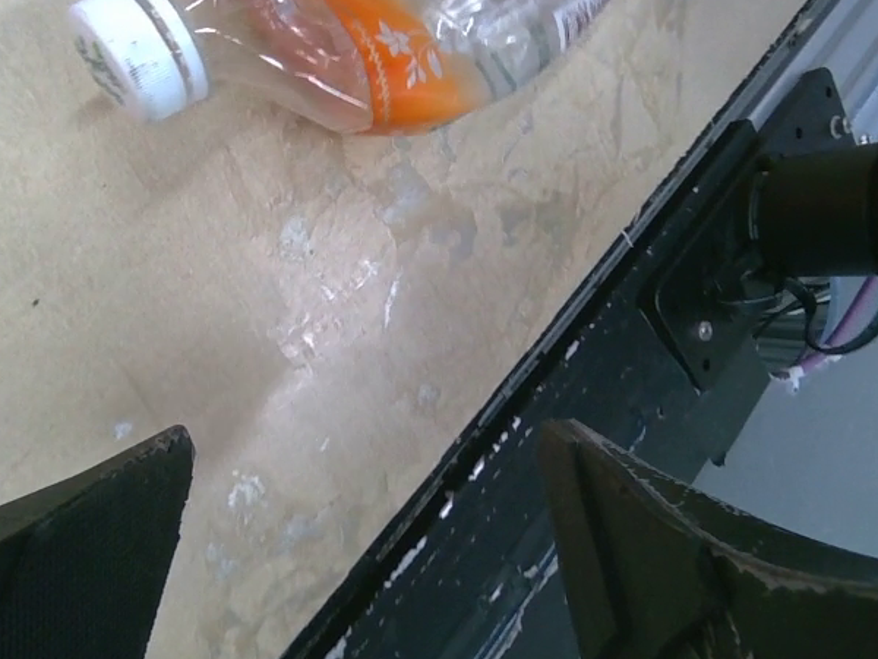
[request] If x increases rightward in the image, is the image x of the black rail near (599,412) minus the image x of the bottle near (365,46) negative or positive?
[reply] Positive
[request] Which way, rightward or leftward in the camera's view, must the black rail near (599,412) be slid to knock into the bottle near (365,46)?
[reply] Leftward
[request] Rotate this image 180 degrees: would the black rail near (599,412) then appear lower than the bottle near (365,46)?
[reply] No
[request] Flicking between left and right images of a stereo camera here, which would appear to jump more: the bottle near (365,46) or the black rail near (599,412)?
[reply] The bottle
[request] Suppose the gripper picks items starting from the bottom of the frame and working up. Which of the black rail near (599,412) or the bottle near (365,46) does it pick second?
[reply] The bottle
